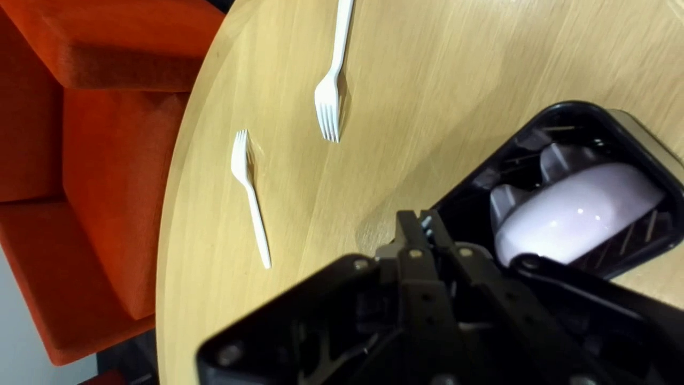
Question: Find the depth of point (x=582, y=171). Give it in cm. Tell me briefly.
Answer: Looking through the camera, point (x=582, y=171) is about 14.7 centimeters away.

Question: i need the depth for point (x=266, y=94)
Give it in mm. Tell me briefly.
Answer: The range from the camera to point (x=266, y=94) is 400 millimeters.

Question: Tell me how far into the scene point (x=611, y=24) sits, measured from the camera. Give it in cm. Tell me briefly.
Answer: Point (x=611, y=24) lies at roughly 20.6 centimeters from the camera.

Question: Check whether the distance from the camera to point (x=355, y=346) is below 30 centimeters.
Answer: Yes.

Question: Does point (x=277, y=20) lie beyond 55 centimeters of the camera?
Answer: No.

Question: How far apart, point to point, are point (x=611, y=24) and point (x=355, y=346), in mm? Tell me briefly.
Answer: The distance of point (x=611, y=24) from point (x=355, y=346) is about 211 millimeters.

